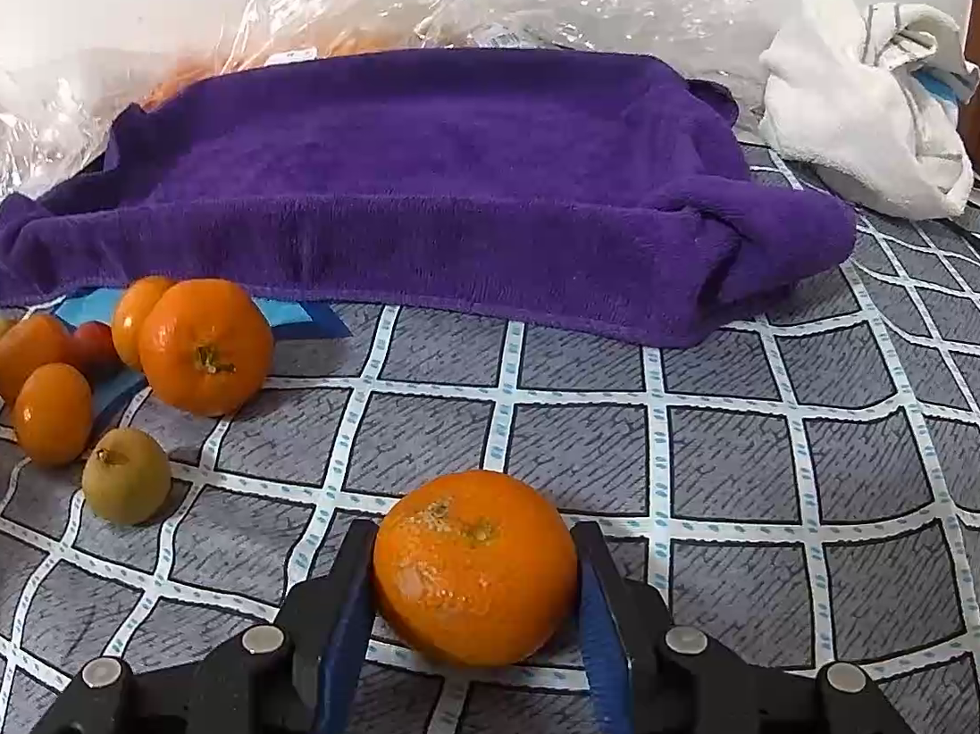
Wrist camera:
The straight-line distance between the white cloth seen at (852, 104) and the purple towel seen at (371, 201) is 232 mm.
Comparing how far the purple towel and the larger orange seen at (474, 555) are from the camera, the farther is the purple towel.
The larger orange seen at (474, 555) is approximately 39 mm in width.
